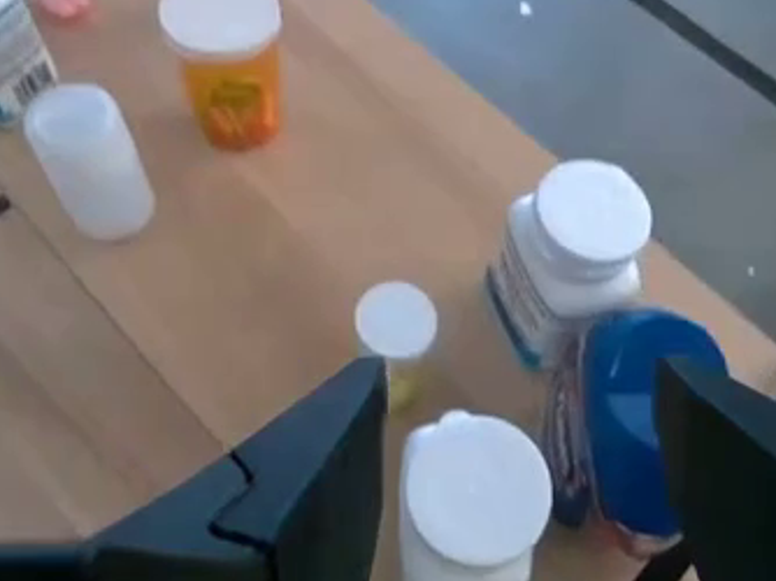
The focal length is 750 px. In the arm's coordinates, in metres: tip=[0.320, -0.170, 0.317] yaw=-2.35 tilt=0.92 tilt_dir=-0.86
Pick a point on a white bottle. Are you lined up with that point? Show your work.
White bottle: at (470, 512)
Where the gripper would land, going straight down: (462, 526)
Gap right in the image ≈ 0.002 m
Gap up in the image ≈ 0.004 m
Image right, in the arm's axes = (cos(yaw), sin(yaw)) = (cos(-2.35), sin(-2.35)) = (-0.703, -0.711)
Image up, in the arm's axes = (-sin(yaw), cos(yaw)) = (0.711, -0.703)
Move = gap right · image right + gap up · image up = 0.002 · (-0.703, -0.711) + 0.004 · (0.711, -0.703) = (0.001, -0.004) m
New position = tip + move = (0.320, -0.170) + (0.001, -0.004) = (0.321, -0.174) m
Distance to move = √(0.001² + (-0.004)²) = 0.004 m
Lined up (within 0.02 m)? 0.004 < 0.02, so yes
